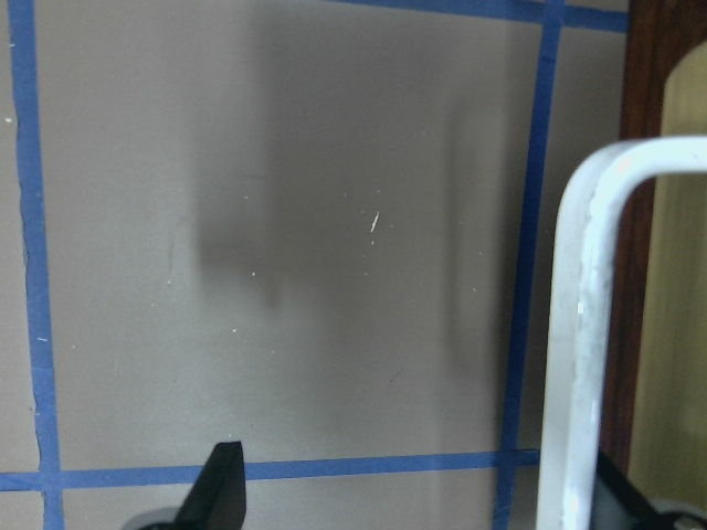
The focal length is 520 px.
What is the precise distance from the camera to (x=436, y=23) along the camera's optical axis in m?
0.25

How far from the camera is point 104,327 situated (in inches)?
10.12

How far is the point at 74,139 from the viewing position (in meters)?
0.23

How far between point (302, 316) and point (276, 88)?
0.12 meters

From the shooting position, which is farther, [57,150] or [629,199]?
[629,199]

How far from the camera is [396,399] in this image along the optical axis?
294 mm

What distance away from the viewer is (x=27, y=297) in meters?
0.25

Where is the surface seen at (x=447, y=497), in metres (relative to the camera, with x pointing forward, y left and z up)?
(0.314, -0.052, -0.142)

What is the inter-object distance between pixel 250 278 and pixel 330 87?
10.3 centimetres

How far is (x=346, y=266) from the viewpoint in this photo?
27.1 centimetres

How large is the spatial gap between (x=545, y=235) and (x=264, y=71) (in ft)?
0.56

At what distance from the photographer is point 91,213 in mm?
243

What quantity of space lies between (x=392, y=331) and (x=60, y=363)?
0.558ft

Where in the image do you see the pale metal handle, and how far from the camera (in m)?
(580, 330), 0.169 m

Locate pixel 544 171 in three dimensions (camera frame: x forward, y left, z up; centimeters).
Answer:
(27.6, -9.7, 4.9)

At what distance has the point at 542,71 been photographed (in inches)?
10.35

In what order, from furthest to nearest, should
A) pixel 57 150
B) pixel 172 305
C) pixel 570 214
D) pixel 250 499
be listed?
pixel 250 499 > pixel 172 305 > pixel 57 150 > pixel 570 214
